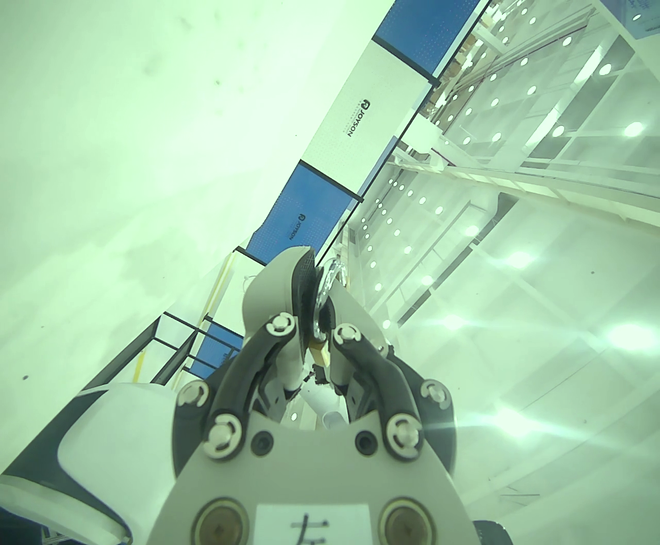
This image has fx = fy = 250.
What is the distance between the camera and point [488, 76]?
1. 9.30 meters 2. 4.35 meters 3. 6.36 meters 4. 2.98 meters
1

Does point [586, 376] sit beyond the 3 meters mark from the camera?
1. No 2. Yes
2

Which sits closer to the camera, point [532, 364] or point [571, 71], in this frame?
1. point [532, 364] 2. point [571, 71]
1

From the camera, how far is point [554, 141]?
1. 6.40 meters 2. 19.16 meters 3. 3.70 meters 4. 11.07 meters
1

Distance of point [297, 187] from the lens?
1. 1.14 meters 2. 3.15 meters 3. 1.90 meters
2

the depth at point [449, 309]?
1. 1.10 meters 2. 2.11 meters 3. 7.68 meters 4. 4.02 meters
3

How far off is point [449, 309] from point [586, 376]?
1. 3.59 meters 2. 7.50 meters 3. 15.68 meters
1

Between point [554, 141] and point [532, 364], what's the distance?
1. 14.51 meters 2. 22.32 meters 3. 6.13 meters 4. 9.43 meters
3

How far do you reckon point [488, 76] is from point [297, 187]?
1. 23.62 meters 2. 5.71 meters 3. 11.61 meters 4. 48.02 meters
3

